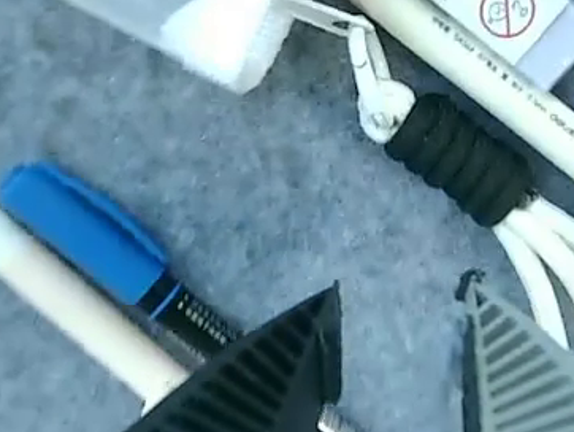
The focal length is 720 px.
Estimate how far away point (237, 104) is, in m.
0.160
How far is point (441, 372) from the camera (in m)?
0.181
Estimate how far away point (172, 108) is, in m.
0.161
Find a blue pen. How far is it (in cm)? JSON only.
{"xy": [65, 212], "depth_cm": 15.8}
